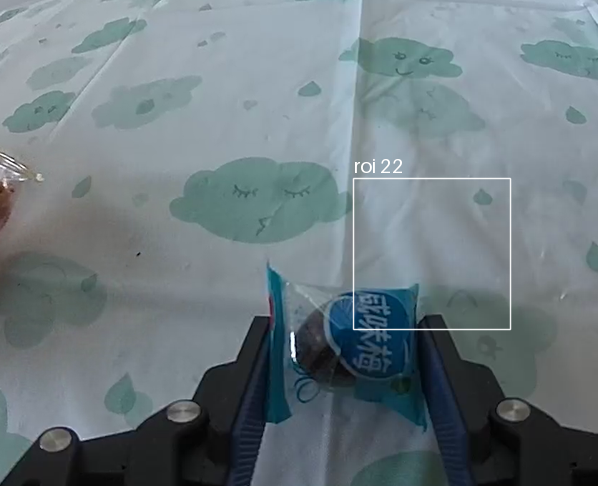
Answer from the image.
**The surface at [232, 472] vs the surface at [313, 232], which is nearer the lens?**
surface at [232, 472]

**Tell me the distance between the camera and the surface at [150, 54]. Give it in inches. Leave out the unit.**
10.6

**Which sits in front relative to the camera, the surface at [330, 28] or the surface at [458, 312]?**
surface at [458, 312]

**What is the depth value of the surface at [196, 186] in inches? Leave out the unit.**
7.2

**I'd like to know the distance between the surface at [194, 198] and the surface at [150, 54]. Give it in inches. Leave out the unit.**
6.0

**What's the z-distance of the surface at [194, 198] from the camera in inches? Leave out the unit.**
7.0

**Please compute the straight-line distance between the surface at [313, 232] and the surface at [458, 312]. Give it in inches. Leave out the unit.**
2.3

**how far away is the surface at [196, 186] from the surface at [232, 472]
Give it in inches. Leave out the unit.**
5.2

